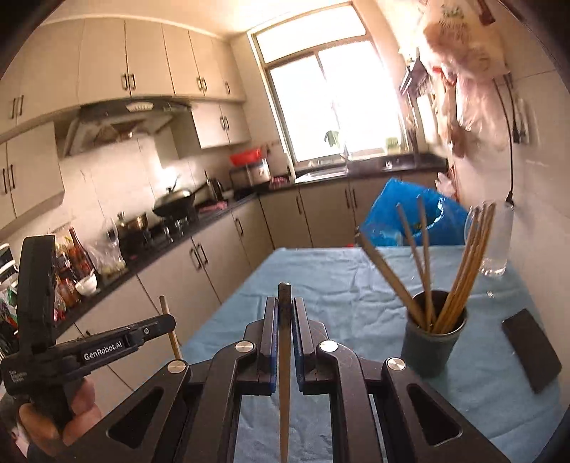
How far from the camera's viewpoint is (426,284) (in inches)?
9.00

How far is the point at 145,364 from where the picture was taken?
2.644ft

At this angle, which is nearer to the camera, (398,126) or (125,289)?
(125,289)

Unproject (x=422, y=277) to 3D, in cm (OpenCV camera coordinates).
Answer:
(17.9, 3.9, 23.3)

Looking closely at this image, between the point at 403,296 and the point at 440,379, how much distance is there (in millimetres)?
149

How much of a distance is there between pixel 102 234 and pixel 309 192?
1338 millimetres

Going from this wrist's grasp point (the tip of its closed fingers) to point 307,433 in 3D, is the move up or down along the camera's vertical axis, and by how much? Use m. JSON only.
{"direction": "down", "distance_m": 0.194}

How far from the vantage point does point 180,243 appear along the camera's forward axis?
108.1 cm

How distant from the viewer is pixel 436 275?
38.1 cm

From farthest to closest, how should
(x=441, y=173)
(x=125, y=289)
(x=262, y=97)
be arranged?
(x=262, y=97), (x=441, y=173), (x=125, y=289)

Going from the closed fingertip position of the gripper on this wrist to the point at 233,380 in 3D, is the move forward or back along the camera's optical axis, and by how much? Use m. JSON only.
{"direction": "back", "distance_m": 0.069}

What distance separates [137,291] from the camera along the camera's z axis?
32.81 inches

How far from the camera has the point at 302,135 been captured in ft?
6.543

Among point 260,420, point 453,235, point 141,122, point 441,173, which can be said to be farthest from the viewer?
point 141,122

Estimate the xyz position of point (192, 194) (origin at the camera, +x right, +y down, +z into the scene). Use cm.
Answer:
(-56.7, -33.5, 129.9)

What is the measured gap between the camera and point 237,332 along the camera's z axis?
406 mm

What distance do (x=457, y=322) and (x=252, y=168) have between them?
165.6 cm

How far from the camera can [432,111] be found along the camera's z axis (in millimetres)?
946

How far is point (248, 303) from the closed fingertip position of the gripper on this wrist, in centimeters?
38.2

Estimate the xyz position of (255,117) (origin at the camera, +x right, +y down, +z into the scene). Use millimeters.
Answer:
(-263, -1326, 1956)

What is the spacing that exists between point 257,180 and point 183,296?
1.041m

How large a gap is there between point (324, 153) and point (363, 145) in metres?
0.401

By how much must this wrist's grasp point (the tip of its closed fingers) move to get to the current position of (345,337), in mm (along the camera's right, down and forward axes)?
(106, 114, 200)

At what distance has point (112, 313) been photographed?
27.61 inches

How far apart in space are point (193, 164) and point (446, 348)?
2098 millimetres

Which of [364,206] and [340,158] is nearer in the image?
[364,206]

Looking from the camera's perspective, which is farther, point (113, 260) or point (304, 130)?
point (304, 130)
